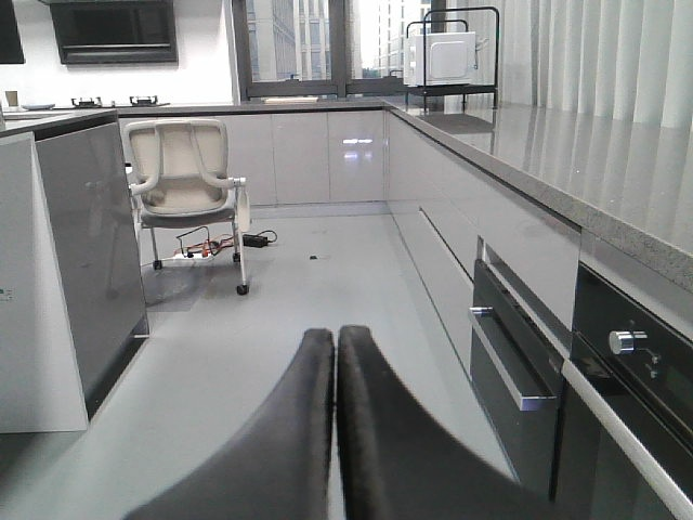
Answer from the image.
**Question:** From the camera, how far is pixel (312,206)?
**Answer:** around 3962 millimetres

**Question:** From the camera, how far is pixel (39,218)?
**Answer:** around 1471 millimetres

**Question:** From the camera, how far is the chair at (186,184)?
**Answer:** around 2465 millimetres

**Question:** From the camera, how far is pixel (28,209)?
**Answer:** around 1462 millimetres

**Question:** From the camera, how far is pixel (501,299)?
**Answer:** around 1299 millimetres

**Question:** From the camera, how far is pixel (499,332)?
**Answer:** around 1333 millimetres

